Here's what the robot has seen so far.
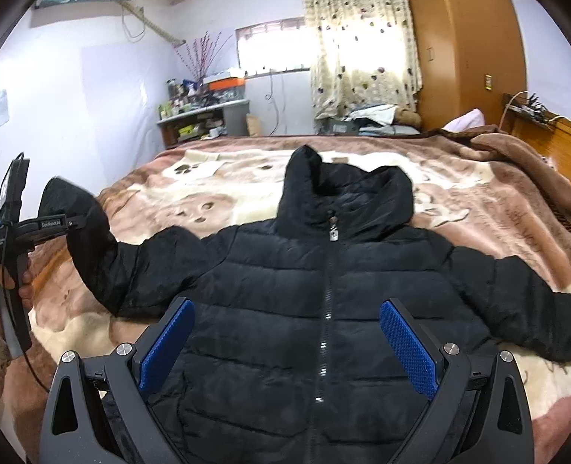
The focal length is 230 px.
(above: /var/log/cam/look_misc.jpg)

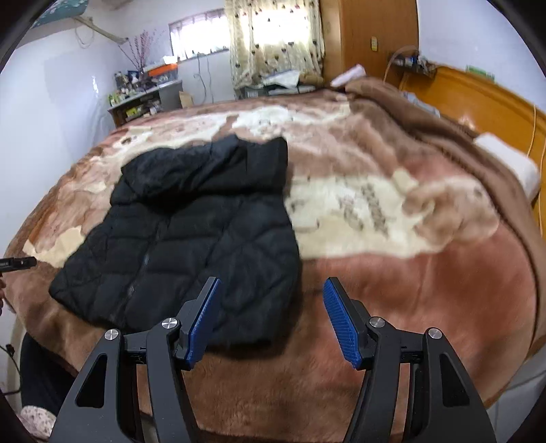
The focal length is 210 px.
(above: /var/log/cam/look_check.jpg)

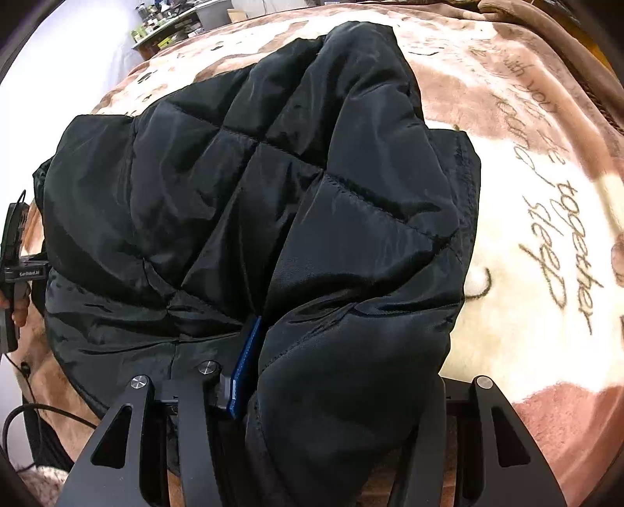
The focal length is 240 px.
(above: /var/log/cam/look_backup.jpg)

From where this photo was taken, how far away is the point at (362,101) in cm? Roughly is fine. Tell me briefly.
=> Around 9 centimetres.
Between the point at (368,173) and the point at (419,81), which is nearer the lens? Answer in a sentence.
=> That would be the point at (368,173).
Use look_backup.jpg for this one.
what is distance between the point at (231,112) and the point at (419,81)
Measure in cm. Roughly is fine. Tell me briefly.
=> 27 centimetres
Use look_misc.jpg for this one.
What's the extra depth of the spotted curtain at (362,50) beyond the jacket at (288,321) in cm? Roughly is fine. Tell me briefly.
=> By about 102 centimetres.
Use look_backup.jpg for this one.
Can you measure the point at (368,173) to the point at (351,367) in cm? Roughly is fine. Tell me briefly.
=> 7 centimetres or so.
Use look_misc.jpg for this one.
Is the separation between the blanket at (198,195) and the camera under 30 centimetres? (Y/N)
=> N
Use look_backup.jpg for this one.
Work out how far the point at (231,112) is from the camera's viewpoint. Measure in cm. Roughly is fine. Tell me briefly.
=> Estimated at 11 centimetres.
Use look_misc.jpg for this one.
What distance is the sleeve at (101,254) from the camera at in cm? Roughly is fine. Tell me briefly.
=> 29 centimetres from the camera.
